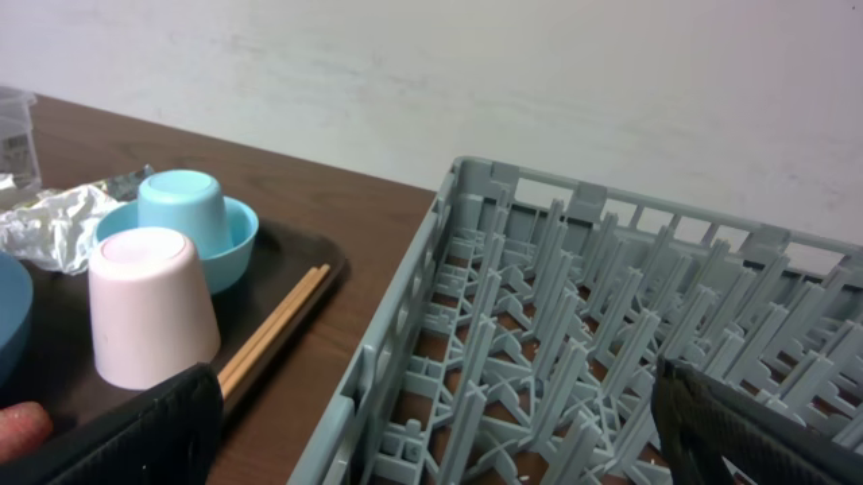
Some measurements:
- Where along the depth axis is the light blue bowl near (x=225, y=264), counting from the camera? I need it in meters. Number only.
= 0.338
- Current distance from fingertips to the brown tray near (x=55, y=379)? I need it in meters. Number only.
= 0.294
- What's the horizontal offset of the light blue bowl near (x=225, y=264) from the tool tip in this view? I need it in meters. Number only. Positive means left.
= 0.158
